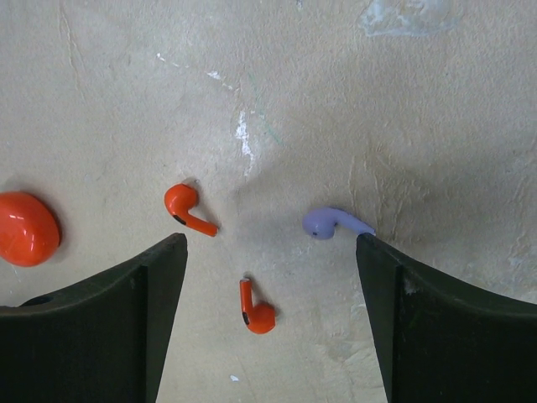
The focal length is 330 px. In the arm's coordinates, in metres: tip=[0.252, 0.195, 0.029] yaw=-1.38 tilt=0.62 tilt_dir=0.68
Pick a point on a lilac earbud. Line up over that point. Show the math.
Lilac earbud: at (320, 222)
Going straight down, the gripper lands at: (283, 225)
Offset right in the image ≈ 0.019 m
Offset up in the image ≈ 0.005 m
Image right, in the arm's axes = (cos(yaw), sin(yaw)) = (cos(-1.38), sin(-1.38)) = (0.190, -0.982)
Image up, in the arm's axes = (-sin(yaw), cos(yaw)) = (0.982, 0.190)
Move = offset right × image right + offset up × image up = 0.019 × (0.190, -0.982) + 0.005 × (0.982, 0.190) = (0.009, -0.018) m
Target = tip + move = (0.252, 0.195) + (0.009, -0.018) = (0.261, 0.177) m
Distance to move = √(0.009² + (-0.018)²) = 0.02012 m
Already lined up (within 0.02 m)? 0.02012 ≥ 0.02, so no
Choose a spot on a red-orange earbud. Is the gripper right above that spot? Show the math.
Red-orange earbud: at (181, 196)
Going straight down, the gripper lands at: (283, 225)
Offset right in the image ≈ -0.049 m
Offset up in the image ≈ 0.014 m
Image right, in the arm's axes = (cos(yaw), sin(yaw)) = (cos(-1.38), sin(-1.38)) = (0.190, -0.982)
Image up, in the arm's axes = (-sin(yaw), cos(yaw)) = (0.982, 0.190)
Move = offset right × image right + offset up × image up = -0.049 × (0.190, -0.982) + 0.014 × (0.982, 0.190) = (0.004, 0.051) m
Target = tip + move = (0.252, 0.195) + (0.004, 0.051) = (0.256, 0.246) m
Distance to move = √(0.004² + 0.051²) = 0.051 m
Lined up (within 0.02 m)? 0.051 ≥ 0.02, so no
